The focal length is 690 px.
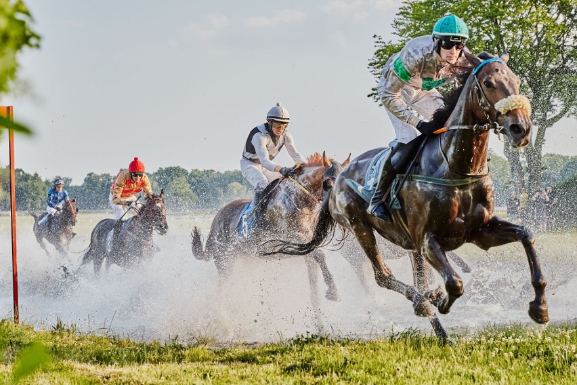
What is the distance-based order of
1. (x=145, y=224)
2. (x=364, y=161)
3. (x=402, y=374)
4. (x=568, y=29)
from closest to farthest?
1. (x=402, y=374)
2. (x=364, y=161)
3. (x=145, y=224)
4. (x=568, y=29)

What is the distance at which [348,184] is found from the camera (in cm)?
724

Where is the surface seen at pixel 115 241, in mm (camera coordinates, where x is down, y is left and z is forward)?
(953, 3358, 13469)

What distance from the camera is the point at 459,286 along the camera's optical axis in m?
5.58

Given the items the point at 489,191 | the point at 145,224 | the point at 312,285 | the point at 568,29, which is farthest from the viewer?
the point at 568,29

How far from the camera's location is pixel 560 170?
183 feet

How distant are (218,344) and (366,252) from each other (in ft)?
6.27

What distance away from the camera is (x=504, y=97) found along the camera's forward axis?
523 cm

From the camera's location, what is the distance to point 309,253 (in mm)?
8625

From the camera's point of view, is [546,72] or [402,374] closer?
[402,374]

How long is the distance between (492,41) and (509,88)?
2066 centimetres

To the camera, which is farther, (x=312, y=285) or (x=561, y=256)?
(x=561, y=256)

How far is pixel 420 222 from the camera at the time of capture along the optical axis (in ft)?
19.7

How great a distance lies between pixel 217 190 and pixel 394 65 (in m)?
48.3

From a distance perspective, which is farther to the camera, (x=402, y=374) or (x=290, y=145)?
(x=290, y=145)

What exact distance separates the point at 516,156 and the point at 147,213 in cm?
1475

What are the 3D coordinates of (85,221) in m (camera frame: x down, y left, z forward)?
(2.01, 13.84, 47.34)

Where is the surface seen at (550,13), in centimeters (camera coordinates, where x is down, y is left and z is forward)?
(-634, -930, 2466)

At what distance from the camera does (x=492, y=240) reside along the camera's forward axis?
5863 millimetres

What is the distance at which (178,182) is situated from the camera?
56719mm

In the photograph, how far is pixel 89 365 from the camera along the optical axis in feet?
18.9

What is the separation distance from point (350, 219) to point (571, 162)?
38615 millimetres

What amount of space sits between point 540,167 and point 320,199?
57.7 feet
